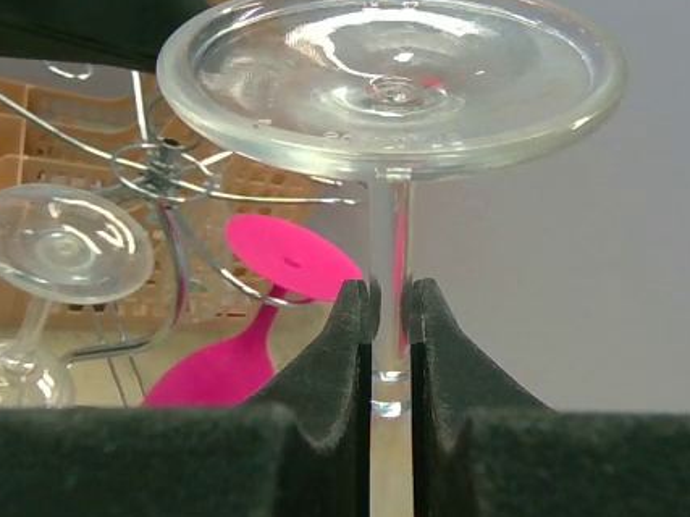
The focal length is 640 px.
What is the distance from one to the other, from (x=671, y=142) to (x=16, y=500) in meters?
0.685

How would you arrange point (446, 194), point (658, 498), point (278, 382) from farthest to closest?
point (446, 194)
point (278, 382)
point (658, 498)

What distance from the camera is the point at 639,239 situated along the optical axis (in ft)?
2.137

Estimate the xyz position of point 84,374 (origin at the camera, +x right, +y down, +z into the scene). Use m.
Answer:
(-0.247, 0.109, 0.633)

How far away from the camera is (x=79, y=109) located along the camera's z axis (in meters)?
0.846

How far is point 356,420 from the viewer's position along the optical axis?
7.1 centimetres

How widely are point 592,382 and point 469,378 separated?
698 millimetres

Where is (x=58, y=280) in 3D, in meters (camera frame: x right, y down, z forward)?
(-0.113, 0.008, 0.261)

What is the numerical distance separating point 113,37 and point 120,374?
550 millimetres

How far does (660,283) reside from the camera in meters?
0.645

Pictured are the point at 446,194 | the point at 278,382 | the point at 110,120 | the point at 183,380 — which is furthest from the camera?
the point at 110,120

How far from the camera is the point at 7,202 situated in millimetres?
269

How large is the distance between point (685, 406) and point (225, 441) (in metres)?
0.733

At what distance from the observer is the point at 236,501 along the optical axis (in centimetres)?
3.4

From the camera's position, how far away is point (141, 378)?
0.653 m

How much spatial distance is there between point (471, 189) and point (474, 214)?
1.20 inches

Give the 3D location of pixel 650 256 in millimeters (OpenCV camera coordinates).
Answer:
(323, -2, 647)

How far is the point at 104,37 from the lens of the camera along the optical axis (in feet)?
0.489

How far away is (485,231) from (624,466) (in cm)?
76.4

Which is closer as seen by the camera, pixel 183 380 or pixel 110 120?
pixel 183 380

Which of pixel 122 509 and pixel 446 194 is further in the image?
pixel 446 194

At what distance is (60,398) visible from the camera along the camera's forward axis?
0.319m

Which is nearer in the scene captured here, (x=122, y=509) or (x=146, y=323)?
(x=122, y=509)
